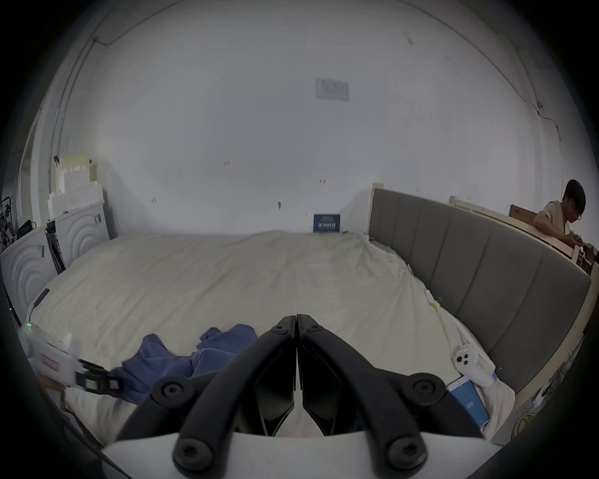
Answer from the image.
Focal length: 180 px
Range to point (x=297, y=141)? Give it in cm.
Looks like 97.8 cm.
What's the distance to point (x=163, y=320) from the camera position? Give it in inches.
Maybe 14.6 in.
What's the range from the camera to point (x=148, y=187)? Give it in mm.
981 mm or so.
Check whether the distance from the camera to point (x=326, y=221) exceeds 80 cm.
yes
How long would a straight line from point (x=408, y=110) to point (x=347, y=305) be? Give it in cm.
Looks like 137.3 cm.
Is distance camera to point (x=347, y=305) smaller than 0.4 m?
no
